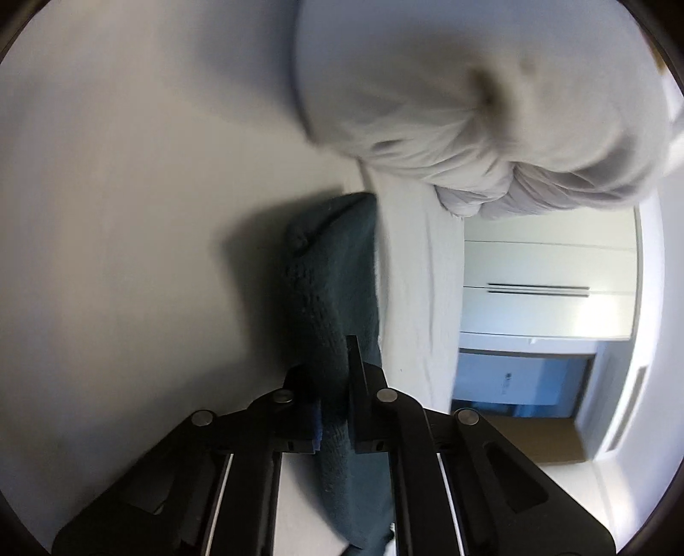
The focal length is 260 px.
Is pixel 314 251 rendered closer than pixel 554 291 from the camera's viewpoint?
Yes

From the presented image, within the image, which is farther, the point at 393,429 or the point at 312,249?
the point at 312,249

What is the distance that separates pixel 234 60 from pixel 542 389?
365.2 centimetres

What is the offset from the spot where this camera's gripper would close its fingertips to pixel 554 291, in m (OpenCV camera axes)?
(1.781, 0.072, 1.486)

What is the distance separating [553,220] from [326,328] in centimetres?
240.8

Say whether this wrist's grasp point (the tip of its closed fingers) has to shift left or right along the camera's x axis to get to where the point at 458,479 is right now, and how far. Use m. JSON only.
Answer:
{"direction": "right", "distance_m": 0.034}

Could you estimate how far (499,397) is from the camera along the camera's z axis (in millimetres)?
2600

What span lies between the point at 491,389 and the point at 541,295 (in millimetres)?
1587

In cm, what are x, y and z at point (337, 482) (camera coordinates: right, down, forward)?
(0.1, 11.2, 11.4)

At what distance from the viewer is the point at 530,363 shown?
2375 millimetres

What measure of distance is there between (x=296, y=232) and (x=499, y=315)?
2300 millimetres

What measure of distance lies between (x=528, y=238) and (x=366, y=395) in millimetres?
2323

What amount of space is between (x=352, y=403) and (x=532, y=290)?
230.4 centimetres

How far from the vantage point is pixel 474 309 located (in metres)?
2.042

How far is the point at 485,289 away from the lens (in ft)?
6.476

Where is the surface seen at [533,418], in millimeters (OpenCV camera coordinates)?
(2500, 1777, 2296)

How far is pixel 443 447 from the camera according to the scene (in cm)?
6.3

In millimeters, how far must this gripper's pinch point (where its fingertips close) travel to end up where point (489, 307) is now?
2246

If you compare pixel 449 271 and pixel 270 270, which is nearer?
pixel 270 270

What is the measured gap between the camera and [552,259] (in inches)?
63.96

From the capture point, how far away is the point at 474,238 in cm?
202.7

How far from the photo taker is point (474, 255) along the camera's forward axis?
2.031 m

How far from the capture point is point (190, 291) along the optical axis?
0.261 ft

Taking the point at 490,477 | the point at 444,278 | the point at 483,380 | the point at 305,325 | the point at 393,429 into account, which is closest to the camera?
the point at 490,477

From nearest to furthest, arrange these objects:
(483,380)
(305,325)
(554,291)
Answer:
(305,325), (554,291), (483,380)

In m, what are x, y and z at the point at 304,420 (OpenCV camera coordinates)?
(-0.010, 0.044, 0.073)

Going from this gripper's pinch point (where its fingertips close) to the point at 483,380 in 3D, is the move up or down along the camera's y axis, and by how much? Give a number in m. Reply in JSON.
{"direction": "down", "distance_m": 1.209}
